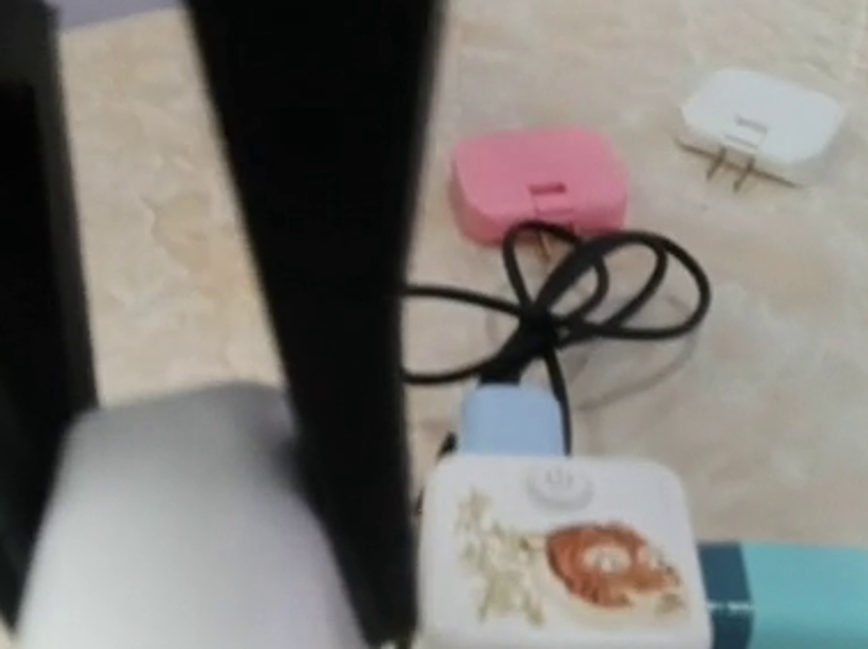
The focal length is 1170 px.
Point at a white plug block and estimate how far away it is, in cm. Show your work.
Position in the image: (775, 127)
Opposite edges: (689, 101), (829, 147)
Span in pixels = sqrt((829 - 689)^2 + (147 - 101)^2) = 147 px
Real span: about 6.3 cm
Distance = focal length * real span / span in pixels = 1170 * 6.3 / 147 = 50.1 cm
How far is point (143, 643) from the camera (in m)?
0.082
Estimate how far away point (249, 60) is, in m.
0.078
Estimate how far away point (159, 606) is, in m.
0.085
